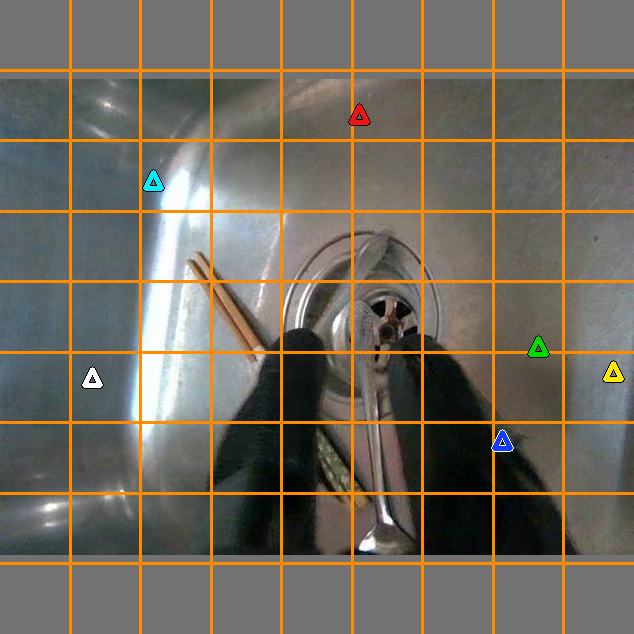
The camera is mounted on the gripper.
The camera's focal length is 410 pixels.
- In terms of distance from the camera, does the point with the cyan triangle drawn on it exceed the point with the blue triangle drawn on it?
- yep
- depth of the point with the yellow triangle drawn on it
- 14.9 centimeters
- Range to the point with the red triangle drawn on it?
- 23.2 centimeters
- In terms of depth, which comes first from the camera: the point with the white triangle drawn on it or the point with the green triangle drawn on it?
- the point with the green triangle drawn on it
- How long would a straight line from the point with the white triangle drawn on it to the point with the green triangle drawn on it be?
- 29.5 centimeters
